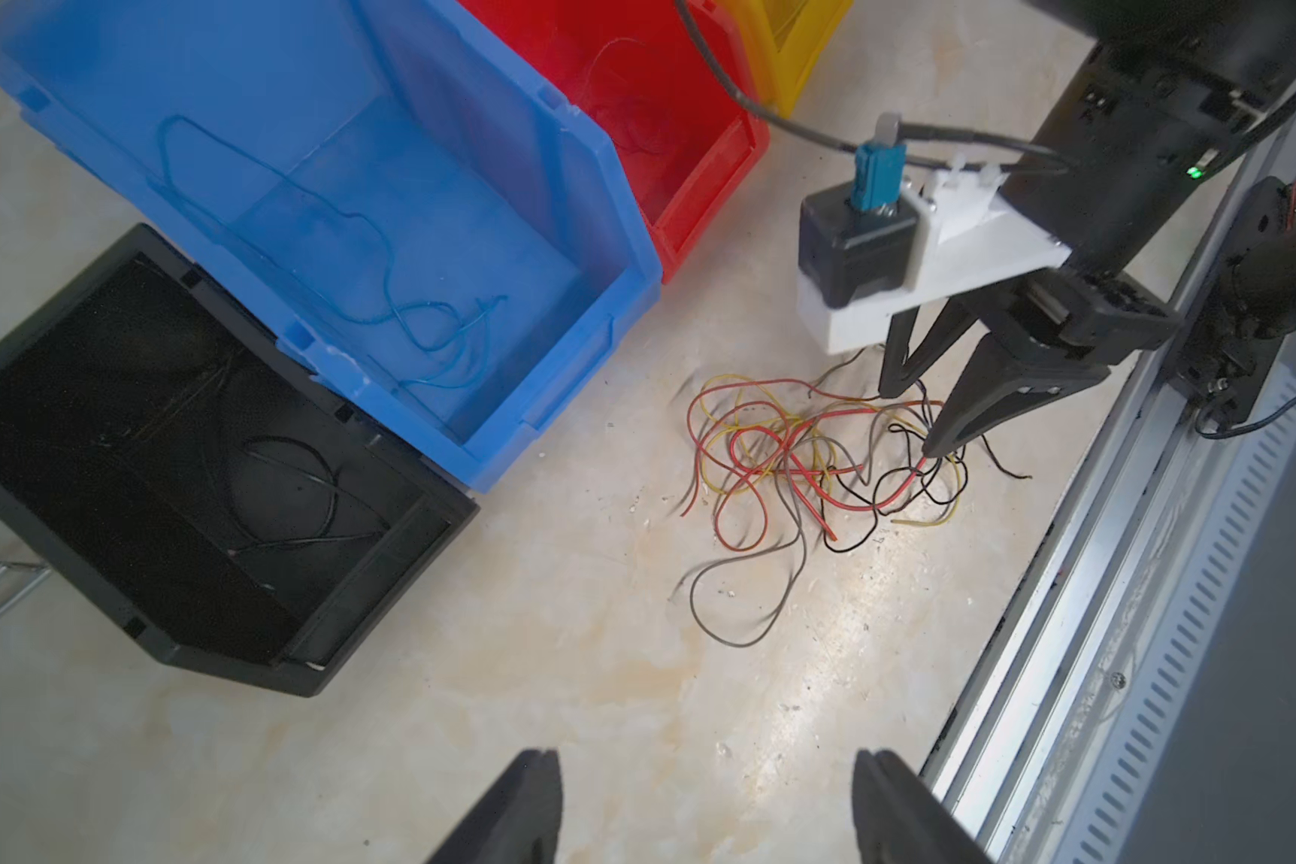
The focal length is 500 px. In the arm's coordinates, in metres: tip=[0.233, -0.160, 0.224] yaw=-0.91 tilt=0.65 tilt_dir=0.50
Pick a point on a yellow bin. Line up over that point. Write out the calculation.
Yellow bin: pixel (788, 45)
Going straight down, the gripper lands at: (649, 632)
Gap right in the image: about 0.081 m
Gap up in the image: about 0.342 m
Image right, in the arm's axes = (cos(yaw), sin(yaw)) = (cos(-0.91), sin(-0.91)) = (0.614, -0.790)
Image up, in the arm's axes = (-sin(yaw), cos(yaw)) = (0.790, 0.614)
Move = gap right * image right + gap up * image up = 0.081 * (0.614, -0.790) + 0.342 * (0.790, 0.614) = (0.320, 0.146) m
New position = tip + move = (0.233, -0.160) + (0.320, 0.146) = (0.553, -0.014) m
Distance to move = sqrt(0.320^2 + 0.146^2) = 0.352 m
Lined up before moving (within 0.02 m)? 0.352 >= 0.02, so no
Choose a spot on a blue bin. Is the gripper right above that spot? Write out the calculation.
Blue bin: pixel (341, 145)
Going straight down, the gripper lands at: (649, 632)
Gap right in the image: about -0.195 m
Gap up in the image: about 0.278 m
Image right, in the arm's axes = (cos(yaw), sin(yaw)) = (cos(-0.91), sin(-0.91)) = (0.614, -0.790)
Image up, in the arm's axes = (-sin(yaw), cos(yaw)) = (0.790, 0.614)
Move = gap right * image right + gap up * image up = -0.195 * (0.614, -0.790) + 0.278 * (0.790, 0.614) = (0.100, 0.325) m
New position = tip + move = (0.233, -0.160) + (0.100, 0.325) = (0.333, 0.165) m
Distance to move = sqrt(0.100^2 + 0.325^2) = 0.340 m
Lined up (within 0.02 m)? 0.340 >= 0.02, so no
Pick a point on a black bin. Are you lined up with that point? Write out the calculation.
Black bin: pixel (216, 496)
Going straight down, the gripper lands at: (649, 632)
Gap right in the image: about -0.241 m
Gap up in the image: about 0.073 m
Image right, in the arm's axes = (cos(yaw), sin(yaw)) = (cos(-0.91), sin(-0.91)) = (0.614, -0.790)
Image up, in the arm's axes = (-sin(yaw), cos(yaw)) = (0.790, 0.614)
Move = gap right * image right + gap up * image up = -0.241 * (0.614, -0.790) + 0.073 * (0.790, 0.614) = (-0.090, 0.235) m
New position = tip + move = (0.233, -0.160) + (-0.090, 0.235) = (0.143, 0.075) m
Distance to move = sqrt((-0.090)^2 + 0.235^2) = 0.252 m
Lined up (within 0.02 m)? 0.252 >= 0.02, so no
